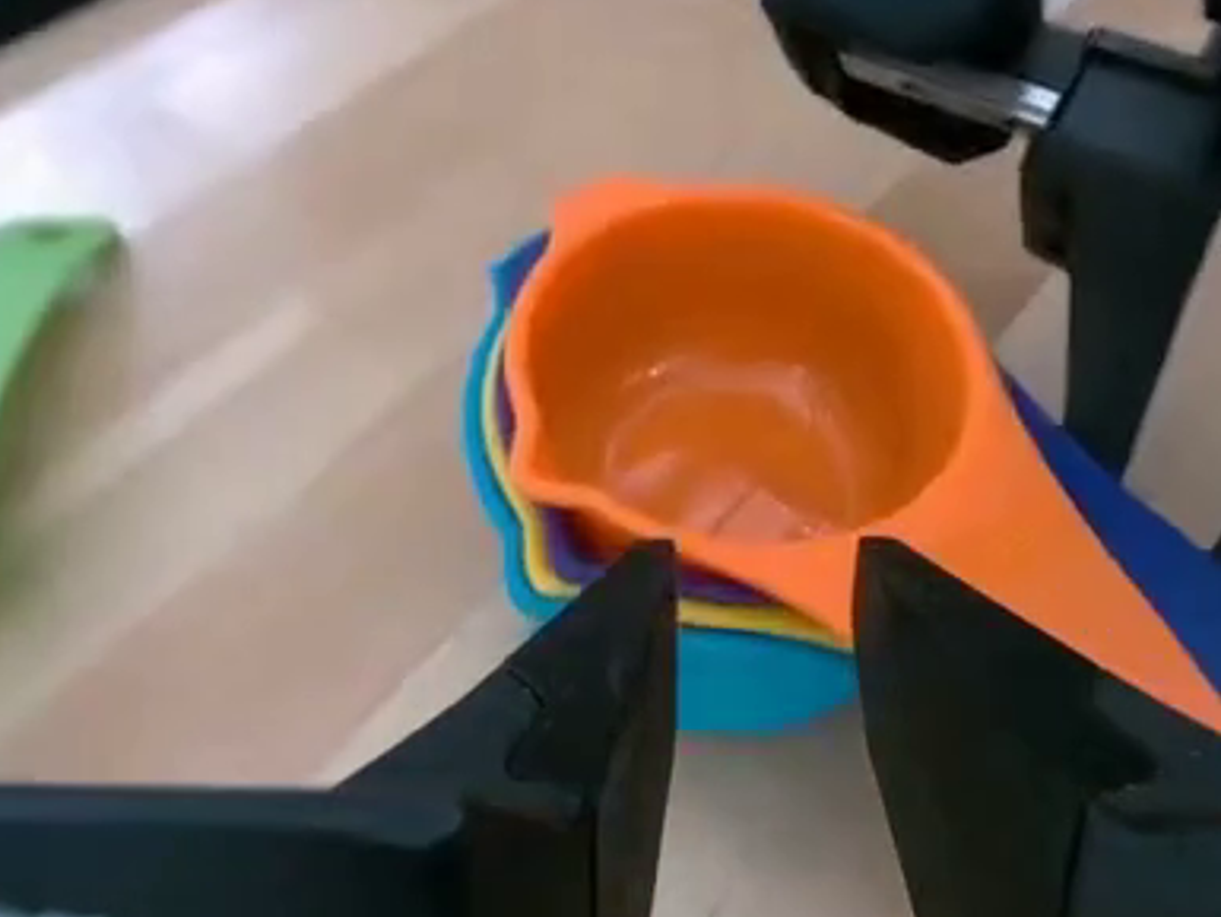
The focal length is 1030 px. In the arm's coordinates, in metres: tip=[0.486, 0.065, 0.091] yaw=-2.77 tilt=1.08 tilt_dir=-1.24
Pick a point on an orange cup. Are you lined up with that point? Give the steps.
Orange cup: at (765, 417)
Spot straight below the gripper: (692, 848)
Error right in the image ≈ 0.010 m
Error up in the image ≈ 0.062 m
Image right, in the arm's axes = (cos(yaw), sin(yaw)) = (cos(-2.77), sin(-2.77)) = (-0.932, -0.363)
Image up, in the arm's axes = (-sin(yaw), cos(yaw)) = (0.363, -0.932)
Move = error right × image right + error up × image up = 0.010 × (-0.932, -0.363) + 0.062 × (0.363, -0.932) = (0.013, -0.061) m
Goal = tip + move = (0.486, 0.065) + (0.013, -0.061) = (0.499, 0.004) m
Distance to move = √(0.013² + (-0.061)²) = 0.062 m
Lined up (within 0.02 m)? 0.062 ≥ 0.02, so no
